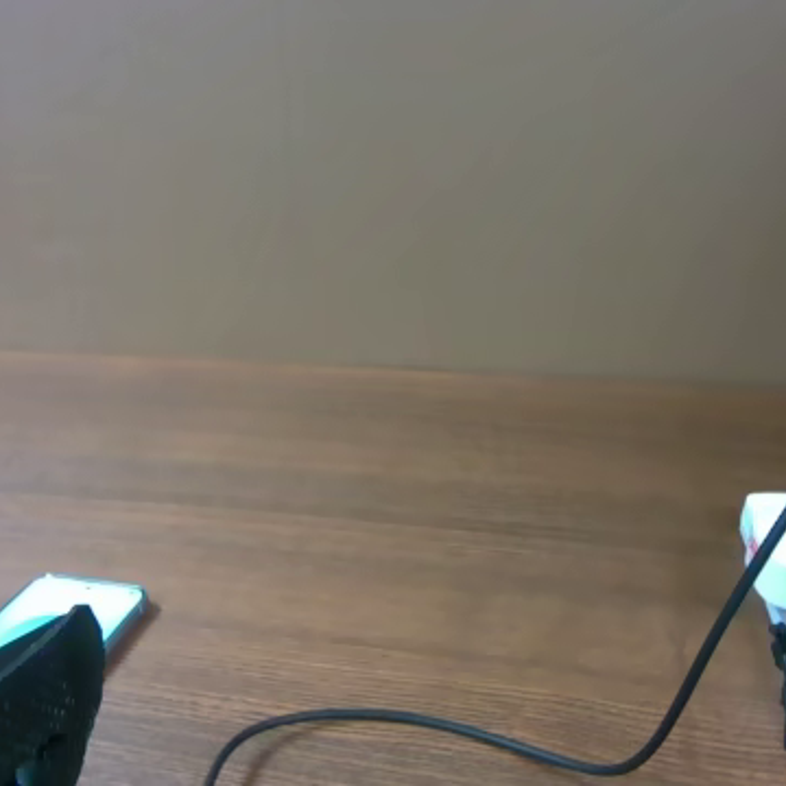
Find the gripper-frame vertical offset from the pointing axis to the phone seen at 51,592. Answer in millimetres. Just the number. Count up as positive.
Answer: -177
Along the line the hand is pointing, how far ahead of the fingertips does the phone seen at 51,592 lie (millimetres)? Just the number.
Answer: 217
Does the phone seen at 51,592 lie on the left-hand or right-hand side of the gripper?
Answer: left
